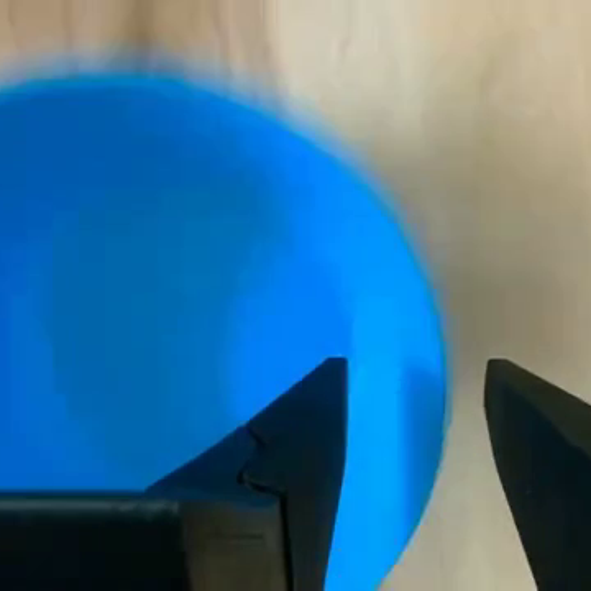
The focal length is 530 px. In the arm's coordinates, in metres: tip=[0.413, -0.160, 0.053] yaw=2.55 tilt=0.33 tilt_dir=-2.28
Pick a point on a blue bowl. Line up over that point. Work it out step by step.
Blue bowl: at (122, 255)
Spot straight below the gripper: (411, 379)
Gap right in the picture ≈ -0.074 m
Gap up in the picture ≈ 0.031 m
Picture right, in the arm's axes = (cos(yaw), sin(yaw)) = (cos(2.55), sin(2.55)) = (-0.830, 0.558)
Picture up, in the arm's axes = (-sin(yaw), cos(yaw)) = (-0.558, -0.830)
Move = gap right × picture right + gap up × picture up = -0.074 × (-0.830, 0.558) + 0.031 × (-0.558, -0.830) = (0.044, -0.067) m
New position = tip + move = (0.413, -0.160) + (0.044, -0.067) = (0.457, -0.227) m
Distance to move = √(0.044² + (-0.067)²) = 0.080 m
Already lined up (within 0.02 m)? 0.080 ≥ 0.02, so no
